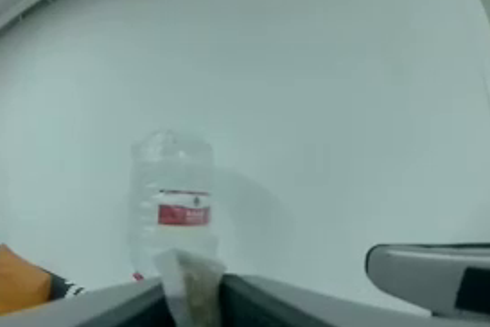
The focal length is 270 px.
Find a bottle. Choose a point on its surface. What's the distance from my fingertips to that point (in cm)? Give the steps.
Where the fingertips would meet: pixel (227, 266), depth ~ 11.0 cm
Bottle: pixel (169, 189), depth ~ 75.1 cm
Ahead = object depth - fingertip depth = 75.1 - 11.0 = 64.1 cm
Right of the fingertips ~ -11.8 cm
Down from the fingertips ~ 8.0 cm
Straight-line distance = sqrt(ahead**2 + right**2 + down**2) = sqrt(64.1**2 + (-11.8)**2 + 8.0**2) = 65.7 cm
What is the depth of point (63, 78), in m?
1.621
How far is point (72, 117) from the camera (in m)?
1.474
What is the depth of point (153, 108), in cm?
121.3
